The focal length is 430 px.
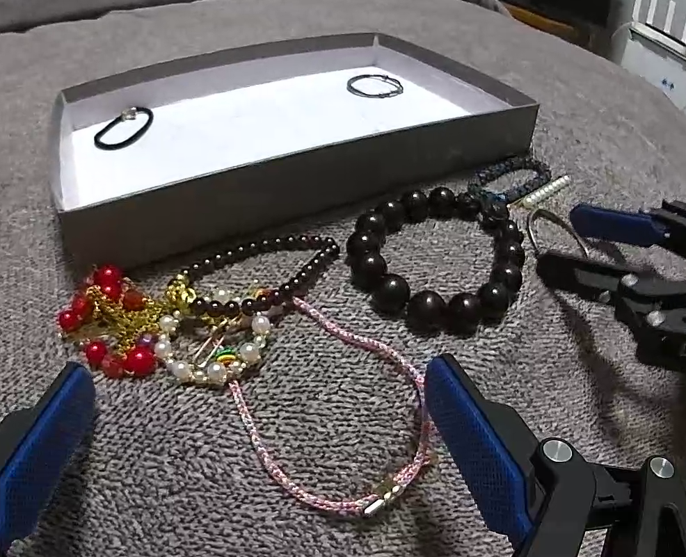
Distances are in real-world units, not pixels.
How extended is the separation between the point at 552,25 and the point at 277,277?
5.124 ft

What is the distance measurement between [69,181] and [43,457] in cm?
17.2

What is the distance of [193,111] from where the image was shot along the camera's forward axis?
0.286 metres

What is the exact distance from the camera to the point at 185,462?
107 mm

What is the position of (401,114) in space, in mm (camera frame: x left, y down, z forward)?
(-46, -118, 298)

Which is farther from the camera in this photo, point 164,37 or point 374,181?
point 164,37

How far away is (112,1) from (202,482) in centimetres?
80.5

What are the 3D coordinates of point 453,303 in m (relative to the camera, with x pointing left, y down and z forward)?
(-0.041, 0.009, 0.154)

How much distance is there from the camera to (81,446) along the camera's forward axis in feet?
0.330

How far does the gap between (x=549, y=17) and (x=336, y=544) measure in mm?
1769

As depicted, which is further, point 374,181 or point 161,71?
point 161,71

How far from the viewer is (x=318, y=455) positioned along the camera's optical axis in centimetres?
11.8

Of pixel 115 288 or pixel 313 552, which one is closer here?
pixel 313 552

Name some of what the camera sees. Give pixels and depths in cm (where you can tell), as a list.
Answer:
- grey tray [192,204]: 15.8 cm
- dark large-bead bracelet [435,260]
- thin dark bracelet [374,85]
- pink cord [331,414]

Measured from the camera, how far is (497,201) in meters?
0.205

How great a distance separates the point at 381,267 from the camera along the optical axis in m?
0.166

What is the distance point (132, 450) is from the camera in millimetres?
105

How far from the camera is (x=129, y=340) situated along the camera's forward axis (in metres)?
0.130
